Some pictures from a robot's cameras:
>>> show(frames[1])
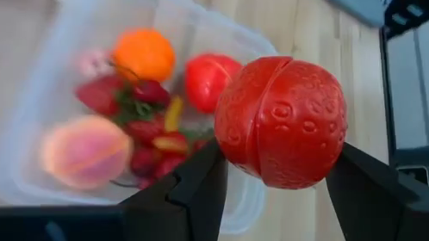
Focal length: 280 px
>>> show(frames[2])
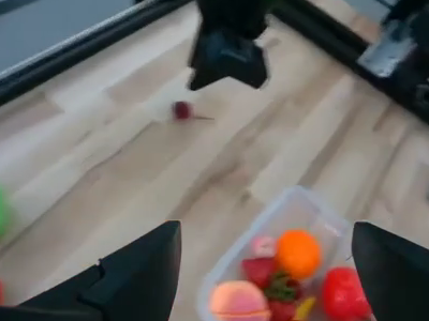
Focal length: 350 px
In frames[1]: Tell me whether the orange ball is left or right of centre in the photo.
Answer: left
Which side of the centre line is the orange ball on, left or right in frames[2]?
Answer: right
